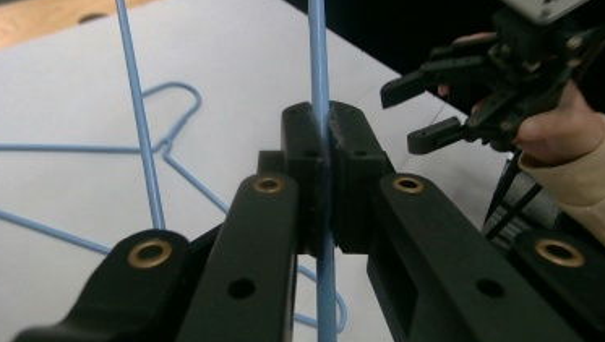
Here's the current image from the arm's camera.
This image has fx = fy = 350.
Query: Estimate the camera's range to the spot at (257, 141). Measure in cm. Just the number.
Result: 36.9
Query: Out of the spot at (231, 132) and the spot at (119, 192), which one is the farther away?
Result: spot at (231, 132)
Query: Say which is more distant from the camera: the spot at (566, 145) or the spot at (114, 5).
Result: spot at (114, 5)
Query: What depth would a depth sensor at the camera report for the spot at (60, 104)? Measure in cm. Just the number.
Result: 32.6
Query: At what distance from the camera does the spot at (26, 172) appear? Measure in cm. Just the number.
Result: 27.9
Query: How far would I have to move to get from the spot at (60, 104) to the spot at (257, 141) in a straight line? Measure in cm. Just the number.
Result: 18.9
